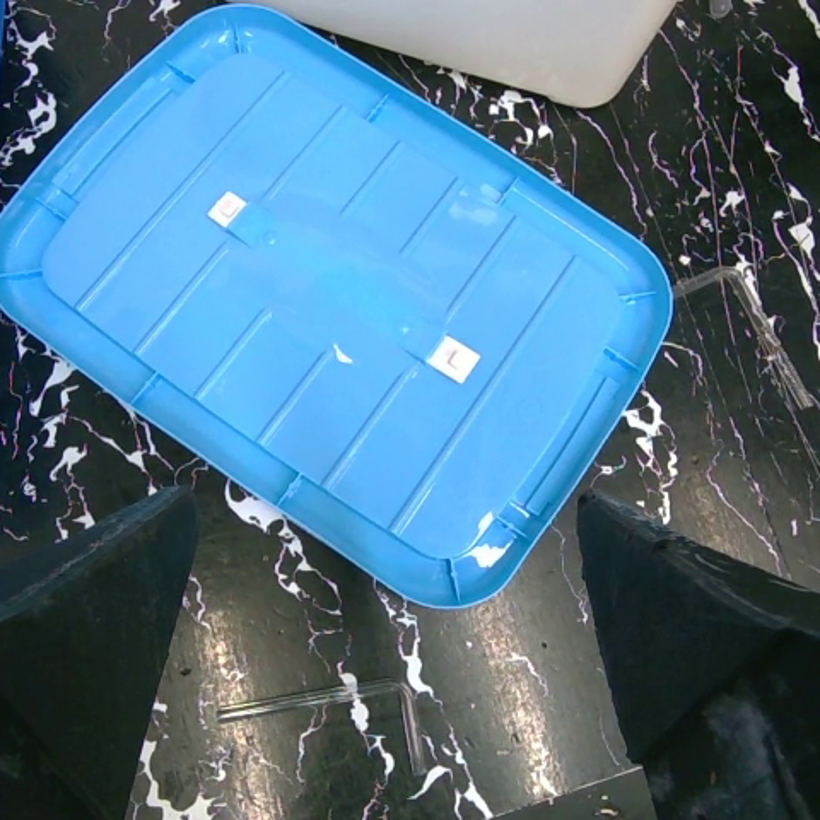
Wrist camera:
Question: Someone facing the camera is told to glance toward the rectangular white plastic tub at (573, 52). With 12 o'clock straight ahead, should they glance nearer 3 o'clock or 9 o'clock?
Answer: 9 o'clock

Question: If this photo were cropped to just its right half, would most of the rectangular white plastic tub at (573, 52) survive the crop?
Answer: Yes

